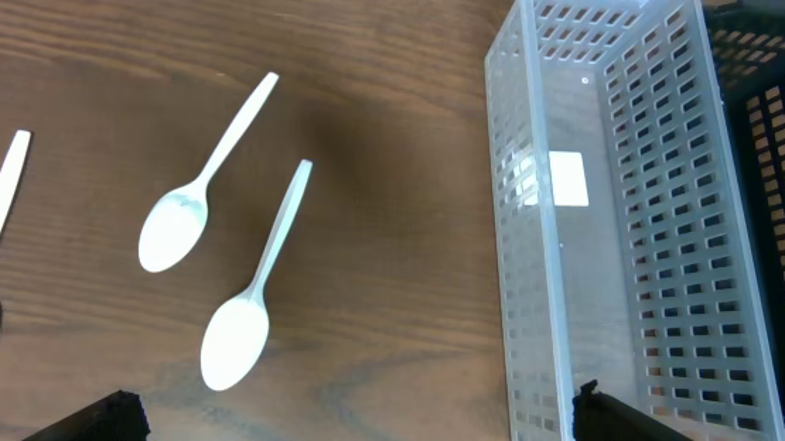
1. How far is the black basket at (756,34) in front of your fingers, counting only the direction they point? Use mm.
312 millimetres
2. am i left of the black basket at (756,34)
yes
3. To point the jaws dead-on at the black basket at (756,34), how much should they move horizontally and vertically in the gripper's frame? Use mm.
302 millimetres to the right / 71 millimetres up
